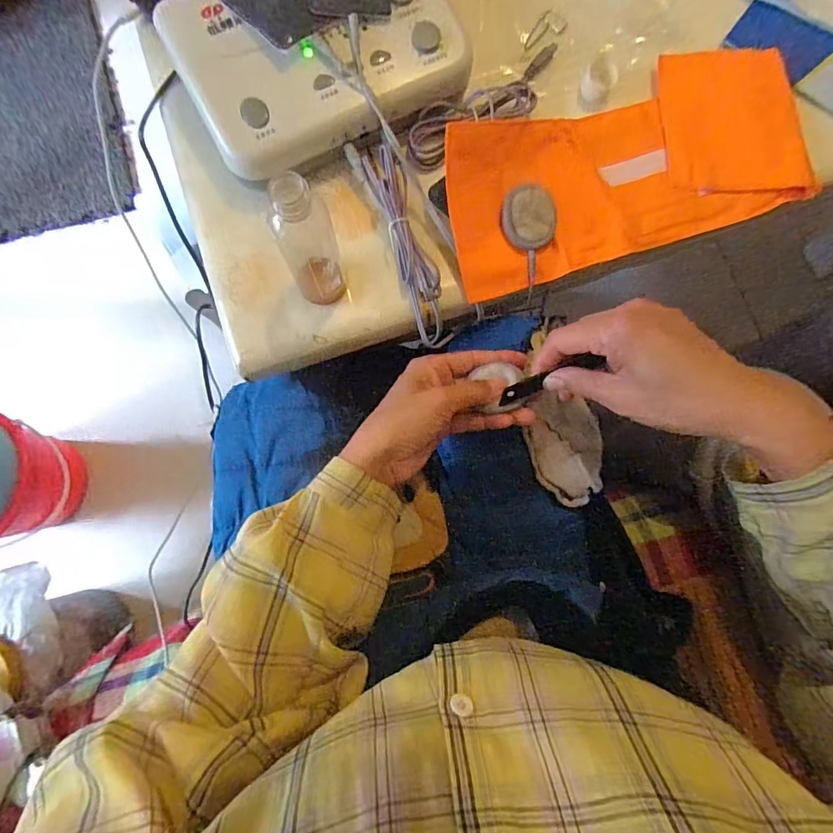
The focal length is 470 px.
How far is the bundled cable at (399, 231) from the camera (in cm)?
37.4
